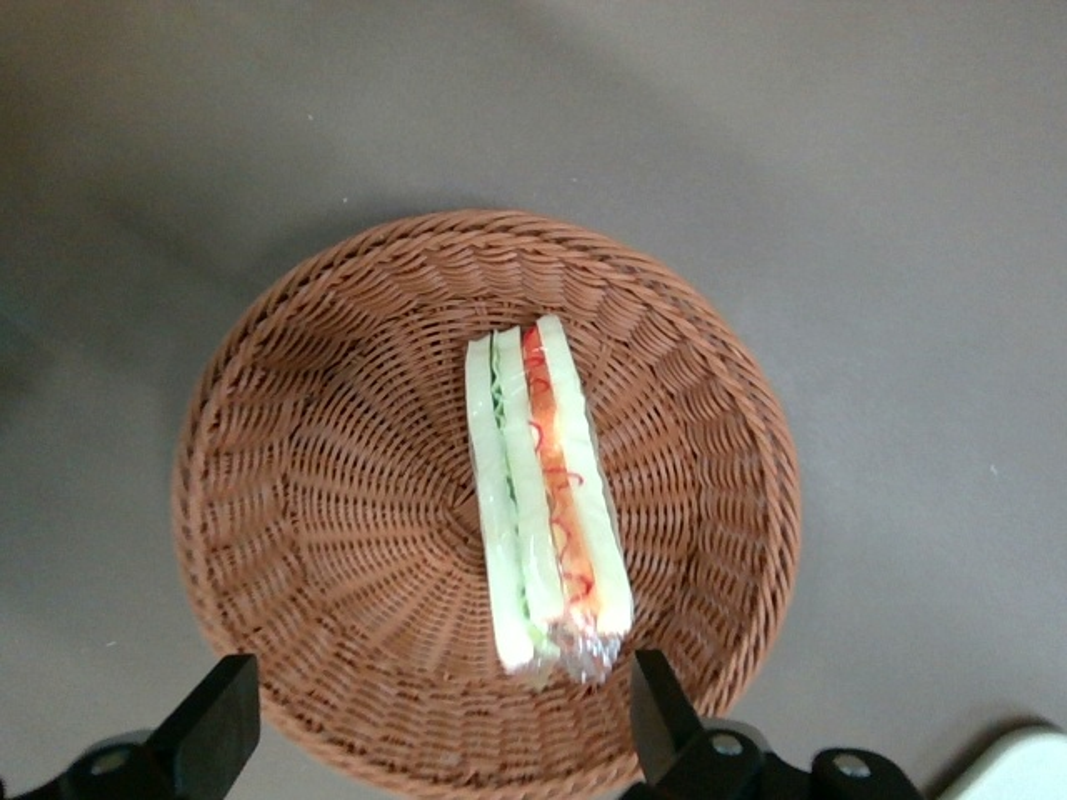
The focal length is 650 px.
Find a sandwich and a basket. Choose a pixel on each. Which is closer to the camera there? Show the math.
Sandwich: at (546, 500), depth ≈ 24.9 cm
Basket: at (317, 500), depth ≈ 33.8 cm
Comparison: 24.9 < 33.8
Closer: sandwich
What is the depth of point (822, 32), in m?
0.306
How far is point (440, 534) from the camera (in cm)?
33.7
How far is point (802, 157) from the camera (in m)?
0.317
